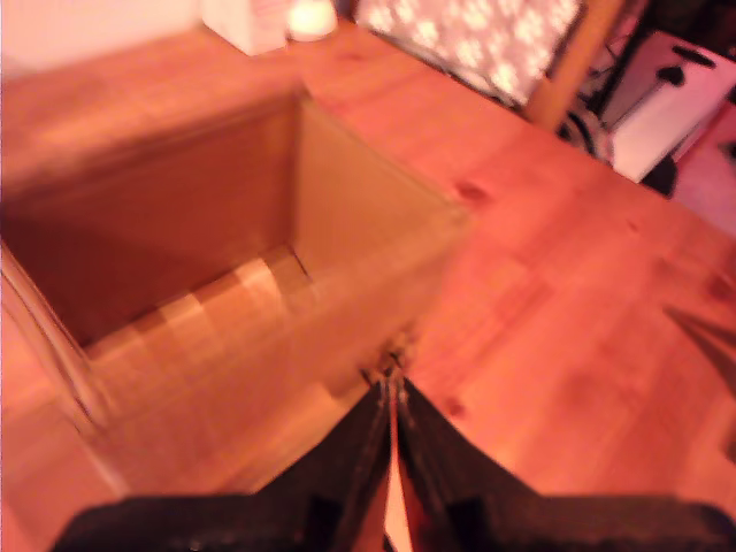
Does the spot at x=630, y=86 appear deeper in the image than the spot at x=469, y=349? Answer yes or no.
yes
Does the spot at x=328, y=357 appear deeper in the image than the spot at x=477, y=147? Answer yes or no.
no
Does the spot at x=326, y=192 appear deeper in the image than the spot at x=347, y=83? Answer yes or no.
no
Next, the distance between the spot at x=477, y=147 and the spot at x=328, y=357.
39.9 cm
what depth is the spot at x=710, y=174 at
191.4 cm
Quick check: how far is the spot at x=347, y=83 from the spot at x=326, y=192?
37.0 cm
how far the spot at x=710, y=174 from the spot at x=469, y=349
198.2 cm
